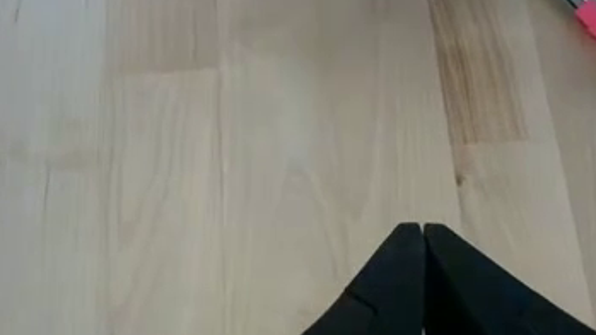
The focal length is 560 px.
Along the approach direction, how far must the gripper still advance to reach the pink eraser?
About 7 inches.
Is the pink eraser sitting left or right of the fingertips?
Right.
